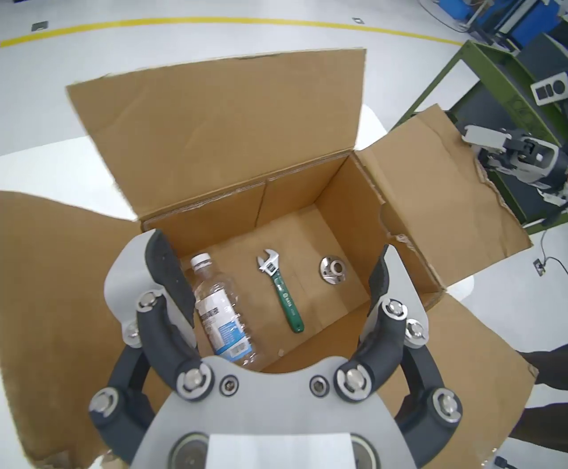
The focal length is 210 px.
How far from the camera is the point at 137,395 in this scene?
0.069 meters

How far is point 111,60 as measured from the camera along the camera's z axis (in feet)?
4.083

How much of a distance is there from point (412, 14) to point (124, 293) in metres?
4.540

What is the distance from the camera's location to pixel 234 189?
0.252m

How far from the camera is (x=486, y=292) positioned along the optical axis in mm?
1243

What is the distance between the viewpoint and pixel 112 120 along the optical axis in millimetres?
163

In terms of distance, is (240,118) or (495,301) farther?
(495,301)

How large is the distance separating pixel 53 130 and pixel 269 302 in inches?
58.58

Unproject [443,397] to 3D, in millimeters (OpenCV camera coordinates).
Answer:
(53, 51, 62)

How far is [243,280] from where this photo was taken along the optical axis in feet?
1.216

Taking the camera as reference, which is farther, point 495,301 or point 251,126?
point 495,301

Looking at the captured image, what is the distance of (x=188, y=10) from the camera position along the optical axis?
1582 millimetres

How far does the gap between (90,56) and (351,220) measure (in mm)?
1937

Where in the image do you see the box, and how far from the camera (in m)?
[231,133], 0.216 m

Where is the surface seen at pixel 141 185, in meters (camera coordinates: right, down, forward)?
(-0.129, -0.049, 0.200)

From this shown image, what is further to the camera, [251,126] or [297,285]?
[297,285]

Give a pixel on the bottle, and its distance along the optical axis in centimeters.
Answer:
[219, 306], 28.7 centimeters

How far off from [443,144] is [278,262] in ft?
1.015

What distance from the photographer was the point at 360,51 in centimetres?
23.7

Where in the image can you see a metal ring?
(333, 268)

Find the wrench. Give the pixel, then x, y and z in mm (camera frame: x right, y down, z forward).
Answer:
(281, 290), at (9, 93, 369)
